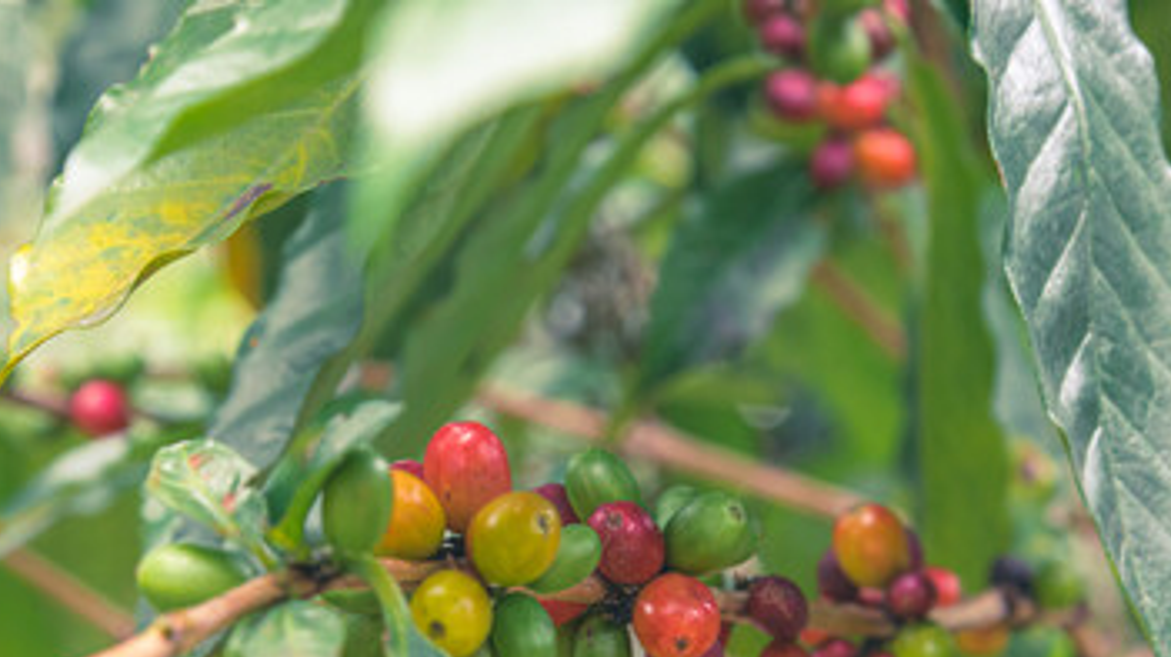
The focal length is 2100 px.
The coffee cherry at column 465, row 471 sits 12 inches from the camera.
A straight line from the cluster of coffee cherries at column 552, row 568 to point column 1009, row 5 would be 4 inches long.
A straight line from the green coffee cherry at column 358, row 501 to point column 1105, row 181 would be 5 inches long.
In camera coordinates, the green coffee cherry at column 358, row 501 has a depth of 11 inches.
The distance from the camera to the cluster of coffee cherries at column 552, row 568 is 11 inches.
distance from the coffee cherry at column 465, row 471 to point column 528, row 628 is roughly 1 inch
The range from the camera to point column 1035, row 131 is 12 inches.
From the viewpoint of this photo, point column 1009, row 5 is 12 inches away.
